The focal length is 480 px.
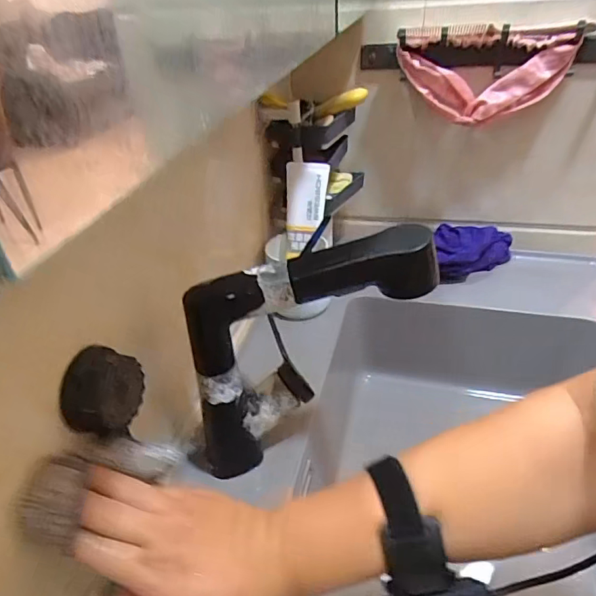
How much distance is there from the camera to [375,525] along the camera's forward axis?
27.8 centimetres

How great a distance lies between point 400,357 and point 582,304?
248 mm

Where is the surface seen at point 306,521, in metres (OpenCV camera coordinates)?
(0.005, 0.142, 0.297)

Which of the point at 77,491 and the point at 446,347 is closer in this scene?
the point at 77,491

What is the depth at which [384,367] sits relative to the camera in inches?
27.96

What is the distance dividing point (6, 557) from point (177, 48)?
750 millimetres

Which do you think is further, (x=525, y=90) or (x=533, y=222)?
(x=533, y=222)

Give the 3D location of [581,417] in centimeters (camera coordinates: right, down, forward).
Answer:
(15.8, 6.7, 26.5)

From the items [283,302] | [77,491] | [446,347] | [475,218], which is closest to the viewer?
[77,491]

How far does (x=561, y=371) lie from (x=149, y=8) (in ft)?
2.572

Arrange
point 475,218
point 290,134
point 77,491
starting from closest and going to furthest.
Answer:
point 77,491
point 290,134
point 475,218

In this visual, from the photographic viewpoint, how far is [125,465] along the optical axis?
1.016 ft

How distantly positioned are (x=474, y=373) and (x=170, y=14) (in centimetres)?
68.4

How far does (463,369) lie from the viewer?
0.687 meters

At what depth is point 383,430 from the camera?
0.729 meters

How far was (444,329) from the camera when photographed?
0.671 m

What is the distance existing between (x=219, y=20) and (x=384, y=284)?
0.526 meters

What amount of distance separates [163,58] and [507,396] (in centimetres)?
75.7

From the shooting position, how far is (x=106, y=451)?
1.005ft

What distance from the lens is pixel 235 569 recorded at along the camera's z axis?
279 mm

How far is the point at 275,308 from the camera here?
35.7cm

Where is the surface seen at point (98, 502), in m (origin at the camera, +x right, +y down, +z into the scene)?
(-0.122, 0.125, 0.286)

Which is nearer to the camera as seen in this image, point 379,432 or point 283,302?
point 283,302
